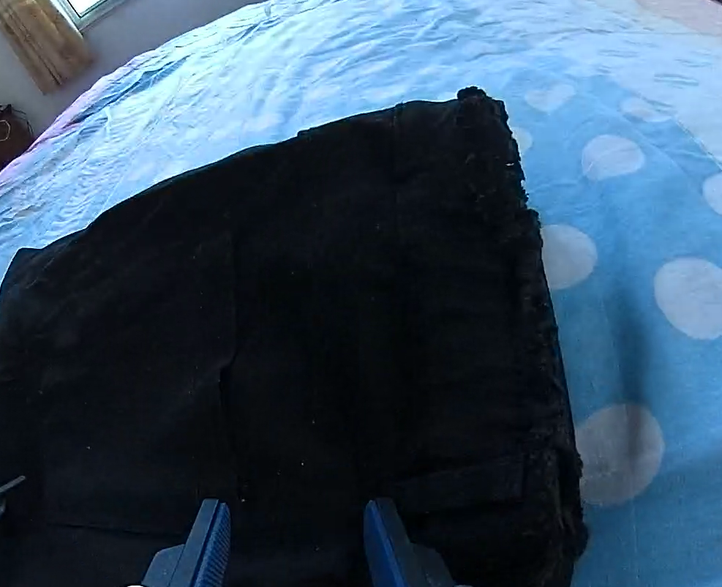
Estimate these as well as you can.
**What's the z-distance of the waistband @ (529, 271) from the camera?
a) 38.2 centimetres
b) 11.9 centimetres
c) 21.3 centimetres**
b

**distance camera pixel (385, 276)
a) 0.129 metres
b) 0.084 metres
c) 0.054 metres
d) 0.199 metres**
a

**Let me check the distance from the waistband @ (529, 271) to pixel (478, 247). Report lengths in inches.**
0.6 inches

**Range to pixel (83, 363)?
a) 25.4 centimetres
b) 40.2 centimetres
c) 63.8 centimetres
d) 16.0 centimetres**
d

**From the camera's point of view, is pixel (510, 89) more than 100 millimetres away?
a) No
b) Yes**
b

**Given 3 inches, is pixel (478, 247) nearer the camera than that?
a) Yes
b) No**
b

